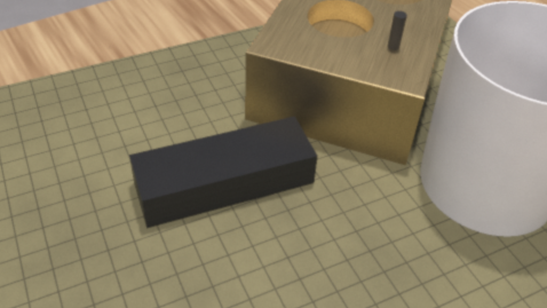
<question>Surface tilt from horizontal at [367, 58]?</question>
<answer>0°</answer>
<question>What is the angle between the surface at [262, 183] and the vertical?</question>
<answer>0°</answer>
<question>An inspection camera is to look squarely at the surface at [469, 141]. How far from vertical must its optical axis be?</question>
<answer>88°</answer>
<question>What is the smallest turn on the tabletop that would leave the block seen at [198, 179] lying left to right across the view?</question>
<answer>21°</answer>
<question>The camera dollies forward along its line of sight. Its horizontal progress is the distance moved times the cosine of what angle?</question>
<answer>47°</answer>
